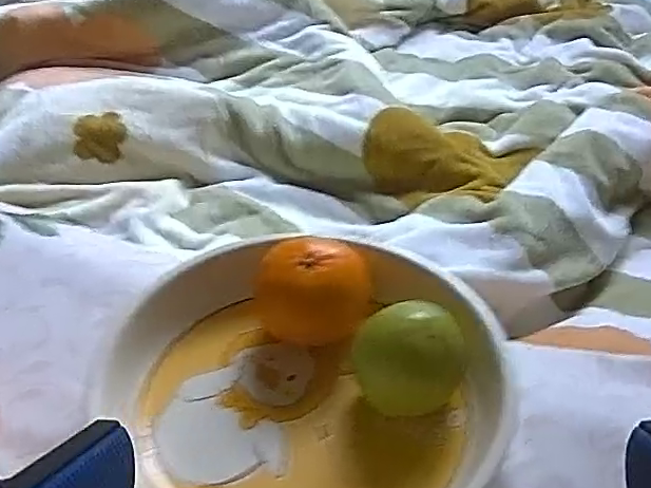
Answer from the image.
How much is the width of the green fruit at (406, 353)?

~5.2 centimeters

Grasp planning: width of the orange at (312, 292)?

~5.8 centimeters

